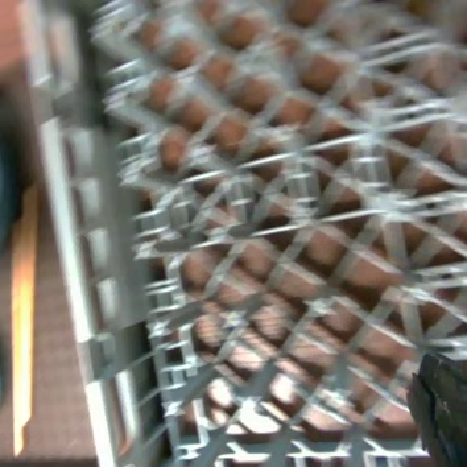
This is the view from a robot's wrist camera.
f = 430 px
[INFO] jaw tips to the grey rack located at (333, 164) forward along the gripper's pointing direction: 0.245 m
[INFO] the grey rack lateral offset from jaws: right: 0.102 m
